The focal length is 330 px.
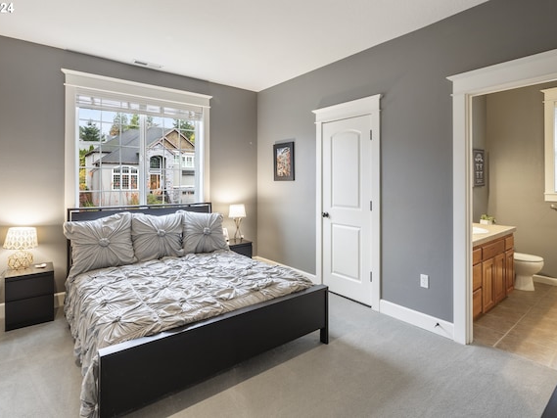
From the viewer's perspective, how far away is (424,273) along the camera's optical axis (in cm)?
301

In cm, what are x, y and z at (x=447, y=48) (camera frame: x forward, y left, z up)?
(277, -144, 137)

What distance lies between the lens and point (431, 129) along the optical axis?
2898mm

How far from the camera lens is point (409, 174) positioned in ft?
10.1

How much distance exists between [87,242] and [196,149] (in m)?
2.00

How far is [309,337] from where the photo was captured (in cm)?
284

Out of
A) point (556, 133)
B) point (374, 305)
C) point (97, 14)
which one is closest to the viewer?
point (97, 14)

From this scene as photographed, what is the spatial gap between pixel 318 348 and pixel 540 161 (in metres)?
3.85

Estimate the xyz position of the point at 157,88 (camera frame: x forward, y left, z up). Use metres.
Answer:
(4.14, 1.53, 1.52)

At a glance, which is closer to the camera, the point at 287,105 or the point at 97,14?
the point at 97,14

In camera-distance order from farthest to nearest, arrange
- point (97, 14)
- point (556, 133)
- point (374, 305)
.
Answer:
point (556, 133)
point (374, 305)
point (97, 14)

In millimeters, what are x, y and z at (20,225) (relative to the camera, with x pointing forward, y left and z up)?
(3362, 2629, -170)

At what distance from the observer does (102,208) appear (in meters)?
3.71

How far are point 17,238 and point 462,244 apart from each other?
13.0ft

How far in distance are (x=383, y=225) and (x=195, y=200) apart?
2.61 meters

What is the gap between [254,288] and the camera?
8.13 feet

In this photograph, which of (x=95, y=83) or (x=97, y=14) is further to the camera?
(x=95, y=83)

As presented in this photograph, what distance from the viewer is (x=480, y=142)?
4.52 meters

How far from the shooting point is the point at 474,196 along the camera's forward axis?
434 cm

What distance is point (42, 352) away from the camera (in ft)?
8.46

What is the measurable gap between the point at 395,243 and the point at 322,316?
1113 millimetres

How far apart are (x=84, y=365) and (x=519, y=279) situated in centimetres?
465

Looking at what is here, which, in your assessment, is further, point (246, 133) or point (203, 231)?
point (246, 133)
